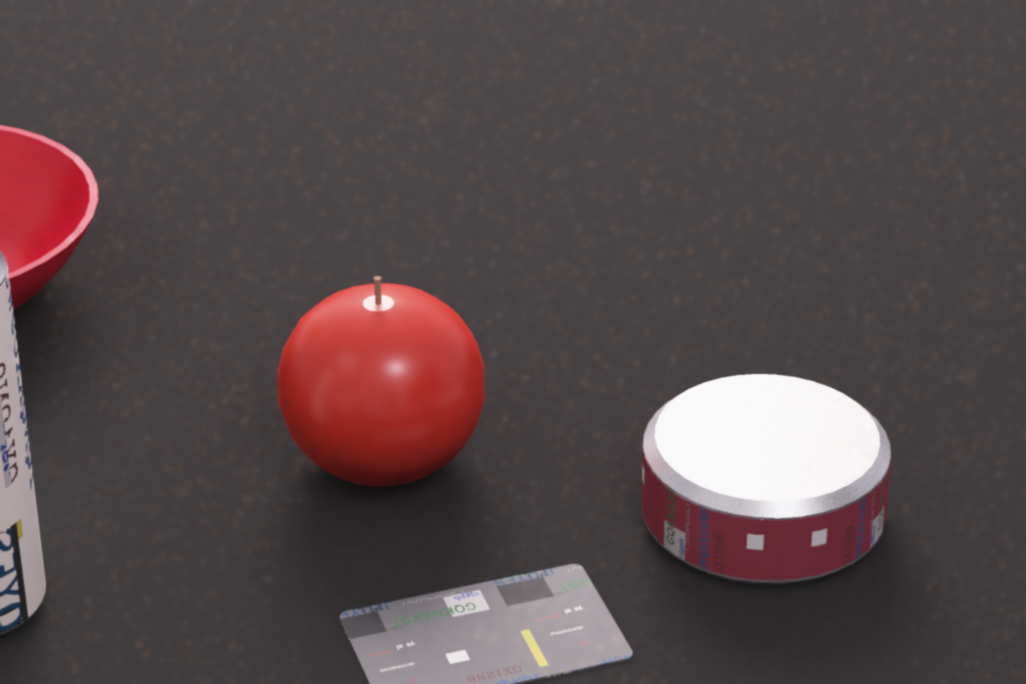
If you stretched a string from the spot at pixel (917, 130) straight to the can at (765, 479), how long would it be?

About 32.9 cm

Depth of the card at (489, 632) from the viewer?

About 92.1 cm

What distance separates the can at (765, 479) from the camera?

About 93.5 cm

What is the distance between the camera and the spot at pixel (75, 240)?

About 106.6 cm

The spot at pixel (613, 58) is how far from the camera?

About 127.9 cm

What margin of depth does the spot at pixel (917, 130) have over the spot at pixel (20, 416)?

About 32.7 cm

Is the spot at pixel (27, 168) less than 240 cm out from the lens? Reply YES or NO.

YES

